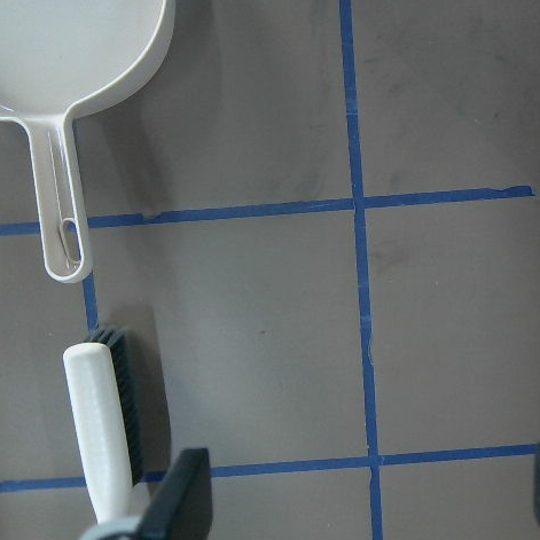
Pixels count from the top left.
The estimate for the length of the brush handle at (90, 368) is 15.0 cm.
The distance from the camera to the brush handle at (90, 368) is 42.1 cm.
